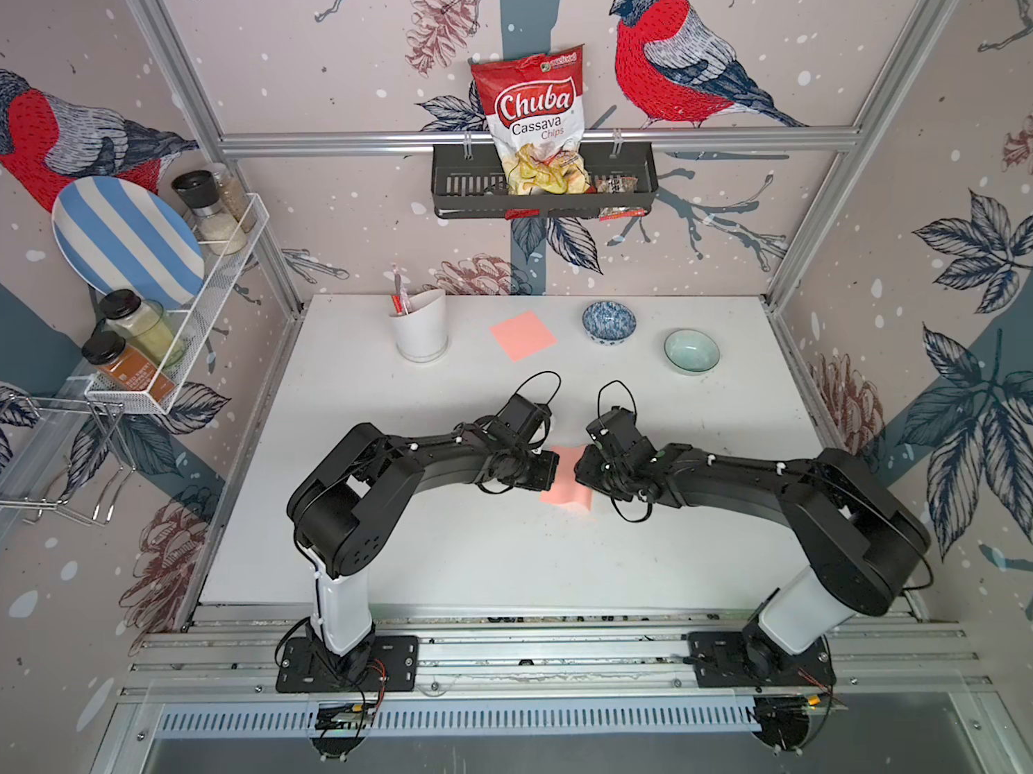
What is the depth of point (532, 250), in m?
1.20
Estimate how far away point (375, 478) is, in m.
0.55
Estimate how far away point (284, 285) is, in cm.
120.5
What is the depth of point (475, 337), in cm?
115.2
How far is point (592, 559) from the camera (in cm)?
85.5
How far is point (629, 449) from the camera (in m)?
0.73
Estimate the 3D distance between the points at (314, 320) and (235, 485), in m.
0.42
